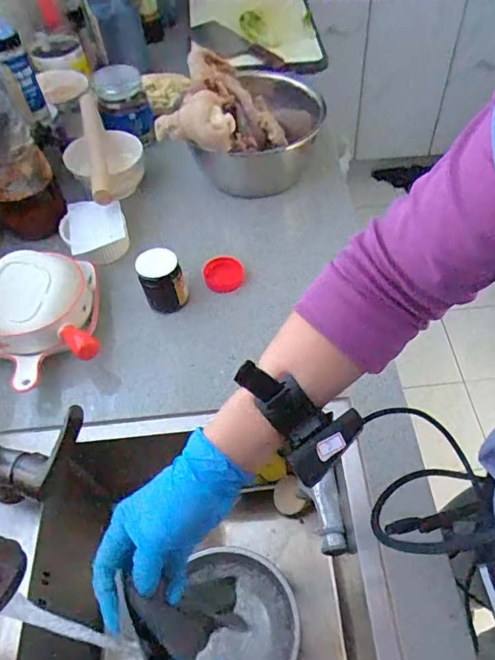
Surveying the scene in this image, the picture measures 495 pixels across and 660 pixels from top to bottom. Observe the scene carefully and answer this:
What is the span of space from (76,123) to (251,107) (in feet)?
1.139

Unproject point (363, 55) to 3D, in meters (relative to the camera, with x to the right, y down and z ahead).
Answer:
(0.369, -0.835, 1.548)

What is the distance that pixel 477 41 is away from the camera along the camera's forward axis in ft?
5.458

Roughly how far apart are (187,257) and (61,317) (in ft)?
0.649

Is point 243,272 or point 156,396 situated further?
point 243,272

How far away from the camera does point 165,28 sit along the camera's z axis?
1258 mm

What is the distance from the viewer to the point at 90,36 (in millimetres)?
1043

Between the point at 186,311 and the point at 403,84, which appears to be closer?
the point at 186,311

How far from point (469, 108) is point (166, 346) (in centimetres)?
166.5

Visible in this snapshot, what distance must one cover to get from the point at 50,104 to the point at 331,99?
0.942 meters

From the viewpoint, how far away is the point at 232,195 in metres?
0.811

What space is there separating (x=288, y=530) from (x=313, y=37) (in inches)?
40.68

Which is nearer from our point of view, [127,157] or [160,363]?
[160,363]

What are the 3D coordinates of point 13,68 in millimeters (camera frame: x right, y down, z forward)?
(-339, -375, 792)

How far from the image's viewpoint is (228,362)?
656 mm

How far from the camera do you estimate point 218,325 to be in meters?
0.686

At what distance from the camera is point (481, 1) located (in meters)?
1.616

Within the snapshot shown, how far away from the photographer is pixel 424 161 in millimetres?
1790

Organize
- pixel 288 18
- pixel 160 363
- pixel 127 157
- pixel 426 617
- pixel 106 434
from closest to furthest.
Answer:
pixel 426 617
pixel 106 434
pixel 160 363
pixel 127 157
pixel 288 18

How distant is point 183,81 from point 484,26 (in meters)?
1.235

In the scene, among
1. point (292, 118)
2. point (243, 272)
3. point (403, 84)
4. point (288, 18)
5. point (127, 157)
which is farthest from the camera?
point (403, 84)

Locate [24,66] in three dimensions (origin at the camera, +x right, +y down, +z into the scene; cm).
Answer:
(-32.5, -38.1, 79.7)

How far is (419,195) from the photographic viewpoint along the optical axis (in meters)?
0.302
